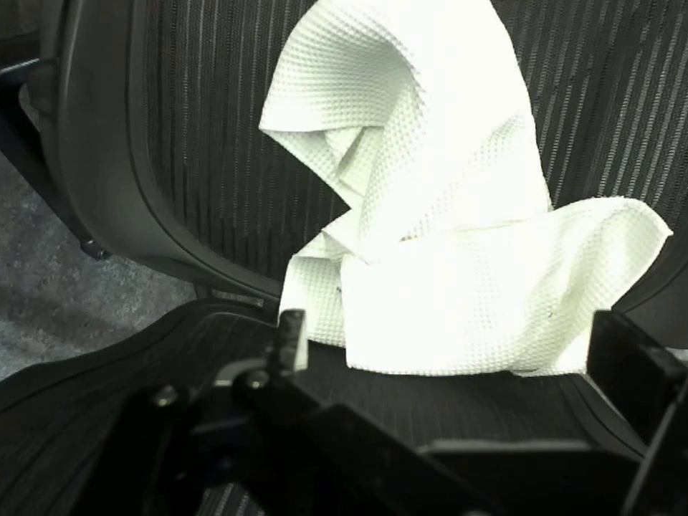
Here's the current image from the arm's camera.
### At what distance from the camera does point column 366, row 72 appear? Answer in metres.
0.341

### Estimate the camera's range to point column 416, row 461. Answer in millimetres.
83

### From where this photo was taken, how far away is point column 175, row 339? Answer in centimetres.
41.3

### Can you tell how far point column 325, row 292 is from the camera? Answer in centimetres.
44.0

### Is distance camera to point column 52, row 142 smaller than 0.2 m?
no

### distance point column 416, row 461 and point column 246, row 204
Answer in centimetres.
37.0

